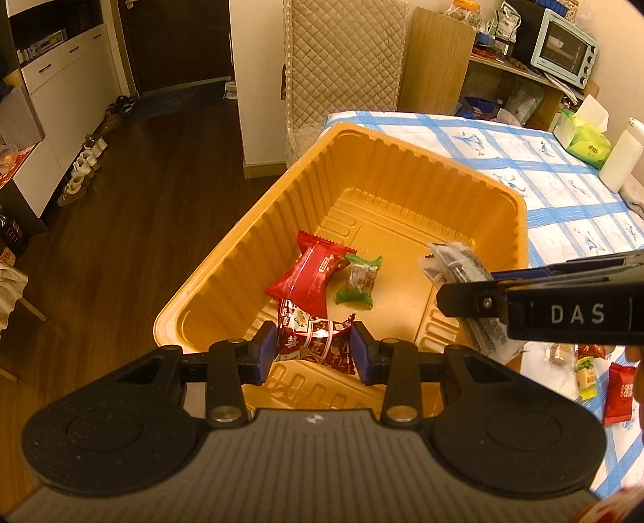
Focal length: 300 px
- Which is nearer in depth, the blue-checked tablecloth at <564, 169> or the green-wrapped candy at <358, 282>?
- the green-wrapped candy
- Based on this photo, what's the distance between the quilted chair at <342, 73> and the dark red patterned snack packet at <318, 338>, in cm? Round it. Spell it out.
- one hundred three centimetres
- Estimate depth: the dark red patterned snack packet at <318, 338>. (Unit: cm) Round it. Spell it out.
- fourteen centimetres
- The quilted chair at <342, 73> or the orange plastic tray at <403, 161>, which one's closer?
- the orange plastic tray
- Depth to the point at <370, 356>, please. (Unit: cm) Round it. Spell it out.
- ten centimetres
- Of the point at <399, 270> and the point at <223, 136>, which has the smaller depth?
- the point at <399, 270>
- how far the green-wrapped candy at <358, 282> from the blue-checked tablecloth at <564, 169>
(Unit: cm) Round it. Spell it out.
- fifty-four centimetres
